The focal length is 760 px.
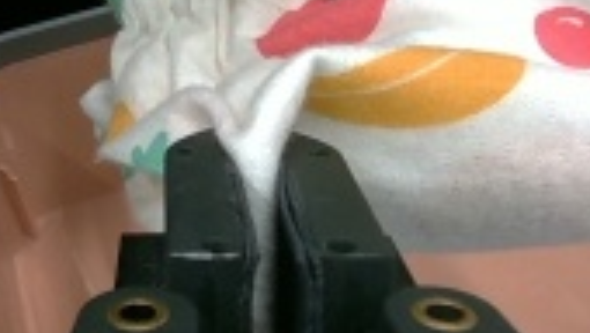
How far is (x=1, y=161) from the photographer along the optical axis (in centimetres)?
27.6

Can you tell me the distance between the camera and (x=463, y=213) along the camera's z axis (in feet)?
0.333

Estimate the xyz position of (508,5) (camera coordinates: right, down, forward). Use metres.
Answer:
(0.033, -0.026, 0.126)

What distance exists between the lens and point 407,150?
10.4 centimetres

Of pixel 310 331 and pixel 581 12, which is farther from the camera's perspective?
pixel 581 12

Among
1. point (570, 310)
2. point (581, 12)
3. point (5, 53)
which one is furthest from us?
point (570, 310)

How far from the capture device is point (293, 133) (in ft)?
0.373

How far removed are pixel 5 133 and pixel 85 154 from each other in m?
0.037

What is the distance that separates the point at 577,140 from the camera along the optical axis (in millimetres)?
101

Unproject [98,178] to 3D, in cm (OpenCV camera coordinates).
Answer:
(-8.3, 0.5, 31.0)

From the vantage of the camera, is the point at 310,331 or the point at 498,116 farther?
the point at 498,116

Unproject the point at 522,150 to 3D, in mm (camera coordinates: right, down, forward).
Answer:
(28, -2, 101)

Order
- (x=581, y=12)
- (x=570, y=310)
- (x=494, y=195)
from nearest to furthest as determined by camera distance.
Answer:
(x=494, y=195) < (x=581, y=12) < (x=570, y=310)

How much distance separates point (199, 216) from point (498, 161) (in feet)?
0.132

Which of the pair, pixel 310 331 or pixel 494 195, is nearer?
pixel 310 331

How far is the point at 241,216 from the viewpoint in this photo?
86mm

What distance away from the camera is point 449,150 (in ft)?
0.337

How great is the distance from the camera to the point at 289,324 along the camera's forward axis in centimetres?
8.4

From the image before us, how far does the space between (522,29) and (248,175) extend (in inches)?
2.03

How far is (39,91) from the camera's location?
274 mm

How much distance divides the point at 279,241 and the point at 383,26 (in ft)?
0.156

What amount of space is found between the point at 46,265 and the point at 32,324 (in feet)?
0.092
